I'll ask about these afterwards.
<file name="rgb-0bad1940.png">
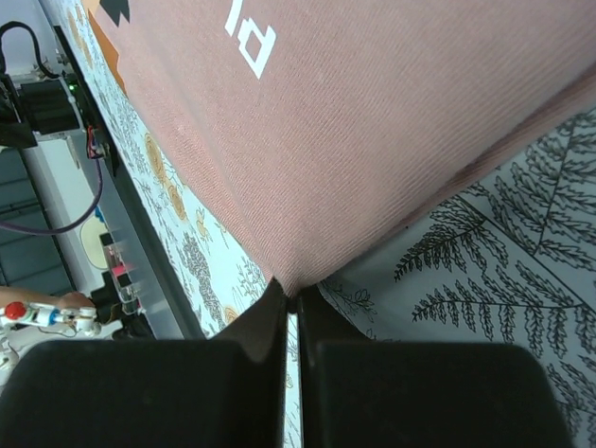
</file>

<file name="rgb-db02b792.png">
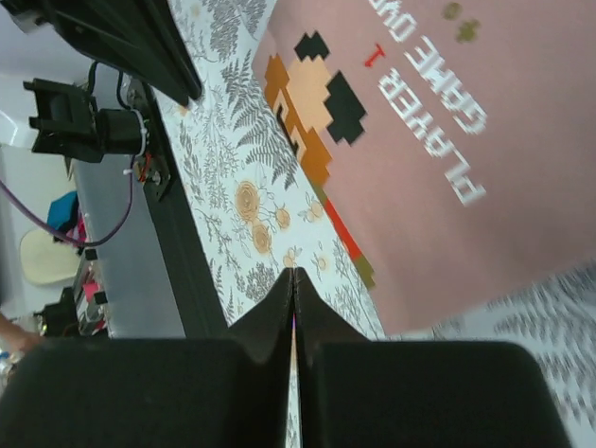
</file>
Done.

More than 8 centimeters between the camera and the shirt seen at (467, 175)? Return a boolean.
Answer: true
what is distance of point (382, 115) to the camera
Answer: ~20.7 centimeters
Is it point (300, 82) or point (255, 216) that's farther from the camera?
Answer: point (255, 216)
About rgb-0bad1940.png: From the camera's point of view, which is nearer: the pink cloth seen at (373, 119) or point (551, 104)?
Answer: point (551, 104)
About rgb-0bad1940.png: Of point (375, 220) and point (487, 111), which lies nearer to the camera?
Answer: point (487, 111)
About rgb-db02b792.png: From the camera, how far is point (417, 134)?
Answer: ~19.4 centimeters
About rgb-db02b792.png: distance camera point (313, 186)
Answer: ~25.1 centimeters
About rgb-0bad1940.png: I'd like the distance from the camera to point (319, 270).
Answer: ~12.4 centimeters
